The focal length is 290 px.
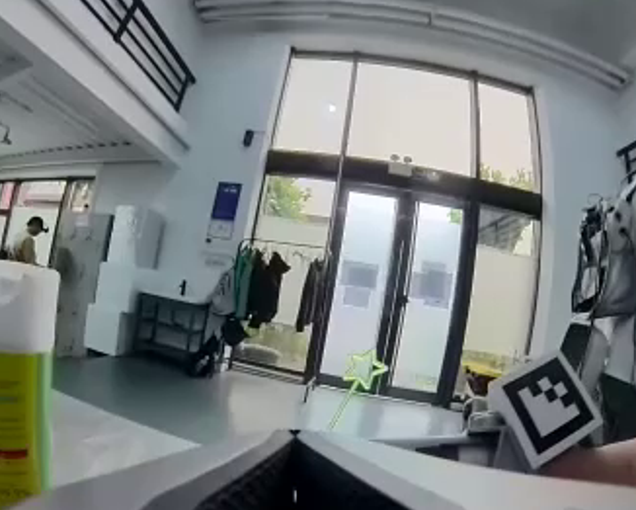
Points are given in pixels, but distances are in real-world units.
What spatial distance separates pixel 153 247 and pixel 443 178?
354.6 cm

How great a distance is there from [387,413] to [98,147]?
5.01 metres

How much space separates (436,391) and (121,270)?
3.78 meters

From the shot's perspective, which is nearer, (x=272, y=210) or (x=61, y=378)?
(x=61, y=378)

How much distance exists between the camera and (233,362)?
3.25m

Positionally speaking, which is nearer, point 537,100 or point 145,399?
point 145,399

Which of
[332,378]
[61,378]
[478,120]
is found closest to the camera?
[61,378]

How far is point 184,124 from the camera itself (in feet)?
10.56

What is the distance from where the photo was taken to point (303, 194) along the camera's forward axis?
3.54 meters

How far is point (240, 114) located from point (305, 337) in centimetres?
284.0

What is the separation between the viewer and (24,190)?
3.79 metres

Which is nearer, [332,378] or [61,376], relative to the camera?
[61,376]

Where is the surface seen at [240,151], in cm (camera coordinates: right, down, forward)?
(-90.0, -125.1, 338.0)

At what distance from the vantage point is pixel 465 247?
3355 mm

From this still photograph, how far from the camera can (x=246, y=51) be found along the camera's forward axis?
12.011 ft

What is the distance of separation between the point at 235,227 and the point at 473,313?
2.92 meters

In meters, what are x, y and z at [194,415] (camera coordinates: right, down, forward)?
(-0.894, 1.165, 1.840)

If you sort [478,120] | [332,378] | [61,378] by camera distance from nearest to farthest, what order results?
[61,378]
[332,378]
[478,120]

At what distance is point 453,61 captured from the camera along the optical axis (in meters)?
3.65

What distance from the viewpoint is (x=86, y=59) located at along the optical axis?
1750mm

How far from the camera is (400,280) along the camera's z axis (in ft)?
10.95

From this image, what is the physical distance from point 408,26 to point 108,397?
5.31m

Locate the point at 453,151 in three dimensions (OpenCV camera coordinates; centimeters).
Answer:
(172.0, -132.5, 355.8)
